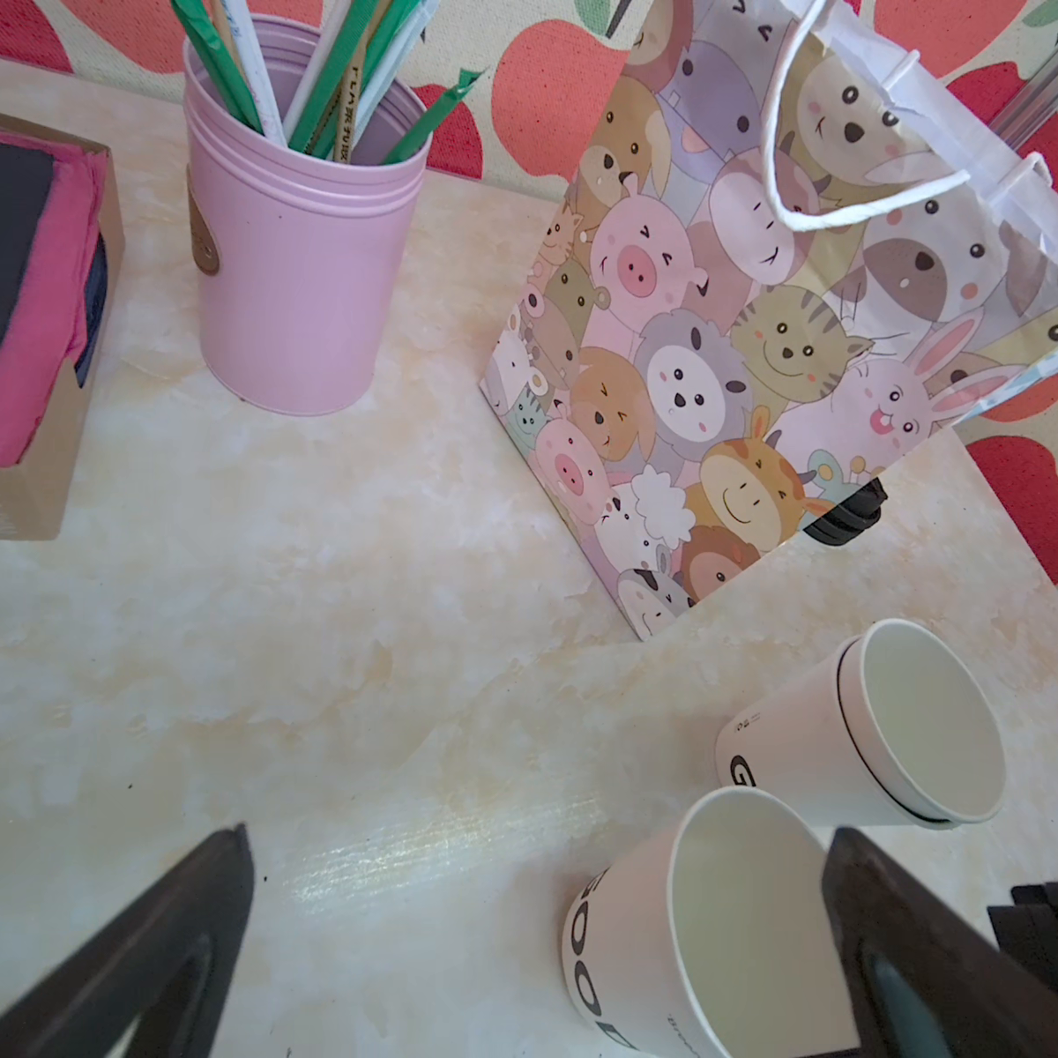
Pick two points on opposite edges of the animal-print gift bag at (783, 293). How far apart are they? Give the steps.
Real size ≈ 20.8 cm
Endpoints: (630, 53), (892, 463)
Size in pixels = √((892 − 630)² + (463 − 53)²) = 487 px
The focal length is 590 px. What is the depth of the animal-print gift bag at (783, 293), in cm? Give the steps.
Distance = focal length × real size ÷ size in pixels = 590 × 20.8 ÷ 487 = 25.2 cm
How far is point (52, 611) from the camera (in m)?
0.267
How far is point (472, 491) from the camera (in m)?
0.394
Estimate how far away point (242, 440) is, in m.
0.346
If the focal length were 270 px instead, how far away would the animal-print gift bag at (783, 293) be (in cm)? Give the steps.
Distance = focal length × real size ÷ size in pixels = 270 × 20.8 ÷ 487 = 11.5 cm
